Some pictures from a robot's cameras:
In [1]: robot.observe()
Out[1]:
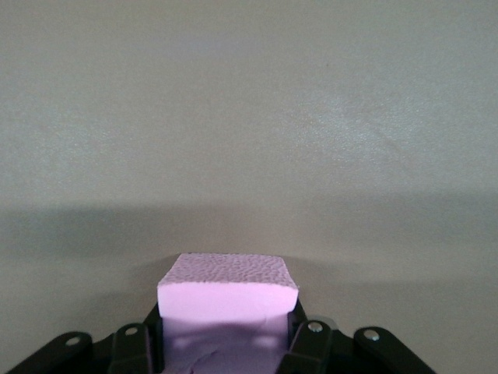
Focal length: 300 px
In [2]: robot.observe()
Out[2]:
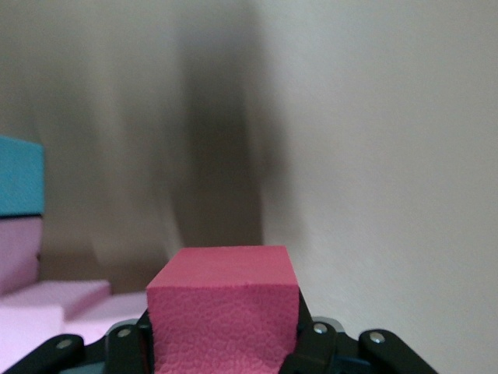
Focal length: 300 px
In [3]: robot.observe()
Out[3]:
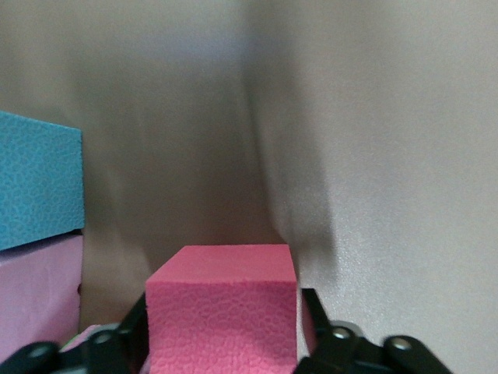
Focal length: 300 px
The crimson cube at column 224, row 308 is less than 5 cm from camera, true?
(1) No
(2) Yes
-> (1) No
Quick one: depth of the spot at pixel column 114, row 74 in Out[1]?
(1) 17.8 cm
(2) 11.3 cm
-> (1) 17.8 cm
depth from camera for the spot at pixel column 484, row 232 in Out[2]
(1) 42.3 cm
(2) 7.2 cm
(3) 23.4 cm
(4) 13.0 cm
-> (3) 23.4 cm
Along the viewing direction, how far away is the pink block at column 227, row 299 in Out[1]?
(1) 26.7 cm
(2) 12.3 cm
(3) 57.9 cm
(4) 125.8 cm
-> (2) 12.3 cm
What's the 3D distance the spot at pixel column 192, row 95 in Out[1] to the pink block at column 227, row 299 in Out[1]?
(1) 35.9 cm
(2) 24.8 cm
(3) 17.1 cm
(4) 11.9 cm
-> (4) 11.9 cm
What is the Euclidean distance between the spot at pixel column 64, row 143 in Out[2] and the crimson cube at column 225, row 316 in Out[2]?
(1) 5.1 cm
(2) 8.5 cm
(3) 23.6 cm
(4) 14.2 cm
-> (3) 23.6 cm
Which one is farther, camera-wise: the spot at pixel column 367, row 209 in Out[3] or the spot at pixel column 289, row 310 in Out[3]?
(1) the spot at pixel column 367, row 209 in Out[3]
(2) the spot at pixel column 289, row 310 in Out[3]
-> (1) the spot at pixel column 367, row 209 in Out[3]
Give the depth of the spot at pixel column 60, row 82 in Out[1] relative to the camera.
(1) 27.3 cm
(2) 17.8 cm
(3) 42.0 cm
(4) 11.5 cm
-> (2) 17.8 cm
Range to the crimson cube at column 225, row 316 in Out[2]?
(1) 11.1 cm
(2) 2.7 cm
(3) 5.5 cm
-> (1) 11.1 cm
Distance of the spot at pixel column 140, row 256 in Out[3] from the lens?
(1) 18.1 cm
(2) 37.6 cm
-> (1) 18.1 cm
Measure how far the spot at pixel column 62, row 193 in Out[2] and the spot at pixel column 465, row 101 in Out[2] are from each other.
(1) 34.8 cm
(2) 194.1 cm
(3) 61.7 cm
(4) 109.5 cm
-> (1) 34.8 cm
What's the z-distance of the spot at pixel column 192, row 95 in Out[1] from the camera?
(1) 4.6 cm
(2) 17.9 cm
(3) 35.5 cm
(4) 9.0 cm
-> (2) 17.9 cm
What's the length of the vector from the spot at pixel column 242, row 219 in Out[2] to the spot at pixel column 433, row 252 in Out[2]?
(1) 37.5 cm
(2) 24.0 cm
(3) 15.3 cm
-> (3) 15.3 cm
